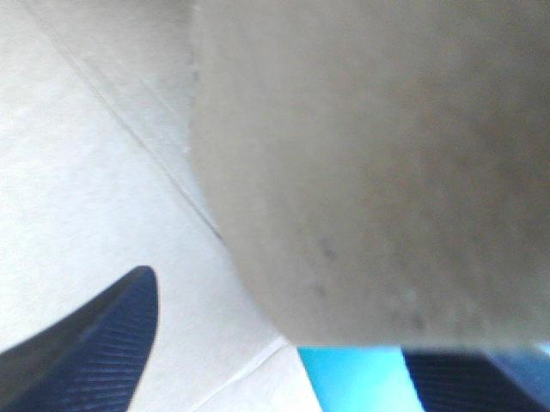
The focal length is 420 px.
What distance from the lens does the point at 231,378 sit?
204 mm

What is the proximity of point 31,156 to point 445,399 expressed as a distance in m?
0.23

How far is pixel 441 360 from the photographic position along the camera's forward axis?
0.10 meters

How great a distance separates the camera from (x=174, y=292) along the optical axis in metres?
0.21

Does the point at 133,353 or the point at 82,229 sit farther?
the point at 82,229

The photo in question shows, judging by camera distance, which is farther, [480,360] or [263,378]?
[263,378]

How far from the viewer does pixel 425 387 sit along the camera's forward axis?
10.3cm

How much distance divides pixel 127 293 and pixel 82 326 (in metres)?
0.01

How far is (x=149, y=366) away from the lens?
0.684ft

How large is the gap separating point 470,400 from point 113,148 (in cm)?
20.4

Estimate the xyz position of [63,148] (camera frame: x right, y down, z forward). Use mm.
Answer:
(-115, -21, 233)

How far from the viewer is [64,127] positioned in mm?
235

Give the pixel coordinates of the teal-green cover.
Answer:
[352,377]

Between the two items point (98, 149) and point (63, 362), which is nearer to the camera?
point (63, 362)

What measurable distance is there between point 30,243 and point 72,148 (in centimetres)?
5.4

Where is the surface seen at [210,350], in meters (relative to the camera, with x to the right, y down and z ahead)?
(-0.031, 0.080, 0.208)

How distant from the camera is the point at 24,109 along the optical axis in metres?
0.24

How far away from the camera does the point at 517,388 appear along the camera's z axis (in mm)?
67
